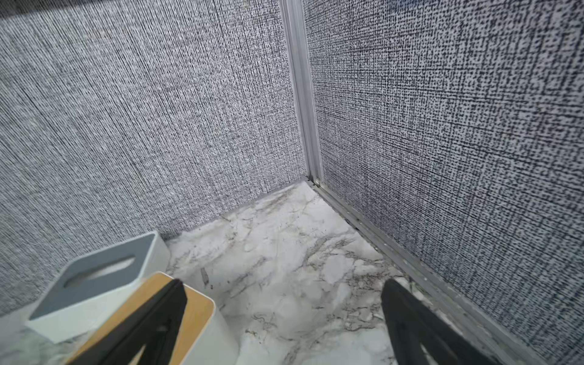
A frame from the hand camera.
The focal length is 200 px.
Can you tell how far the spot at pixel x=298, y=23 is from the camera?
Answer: The camera is 42.0 cm from the spot at pixel x=298, y=23.
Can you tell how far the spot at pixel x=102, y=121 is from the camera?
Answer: The camera is 37.2 cm from the spot at pixel x=102, y=121.
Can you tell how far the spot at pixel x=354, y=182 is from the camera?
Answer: The camera is 45.0 cm from the spot at pixel x=354, y=182.
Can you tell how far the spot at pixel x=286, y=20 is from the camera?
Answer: The camera is 41.0 cm from the spot at pixel x=286, y=20.
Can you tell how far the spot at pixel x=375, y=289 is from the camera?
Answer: The camera is 30.7 cm from the spot at pixel x=375, y=289.
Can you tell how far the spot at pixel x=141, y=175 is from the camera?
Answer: The camera is 42.5 cm from the spot at pixel x=141, y=175.
